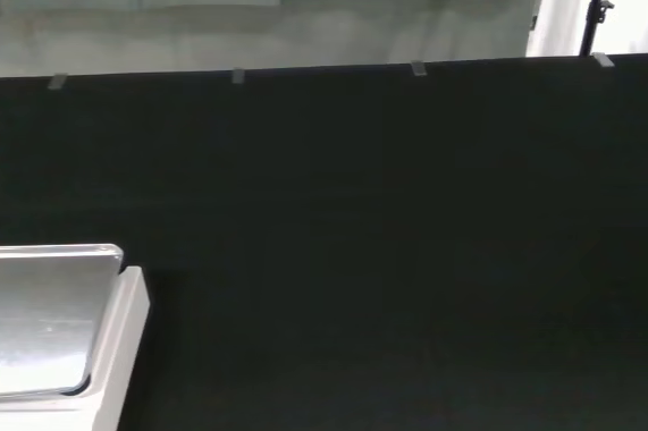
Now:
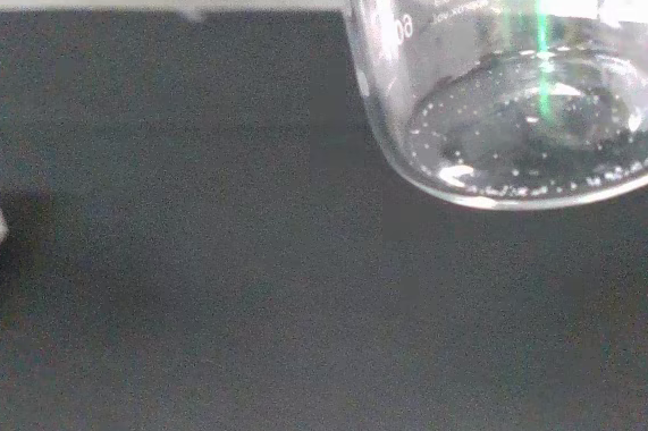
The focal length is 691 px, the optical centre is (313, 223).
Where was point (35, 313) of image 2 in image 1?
[179, 364]
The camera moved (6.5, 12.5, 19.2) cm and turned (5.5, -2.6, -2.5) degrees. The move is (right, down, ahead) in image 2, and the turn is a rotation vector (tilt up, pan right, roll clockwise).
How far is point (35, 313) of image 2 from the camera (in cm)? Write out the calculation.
In image 1: (179, 364)
Lens distortion: small
Corrected for the turn = (179, 364) rotated by (-5.5, 2.6, 2.5) degrees = (201, 428)
Shift in x = 201 − 35 = 166 px
Pixels from centre = 201 − 313 = -112 px
Depth = (focal length × move right − pixels from centre × move ahead) / shift = (691 × 6.5 − (-112) × 19.2) / 166 = (4491.5 − (-2150.4)) / 166 = 6641.9 / 166 = 40.0 cm
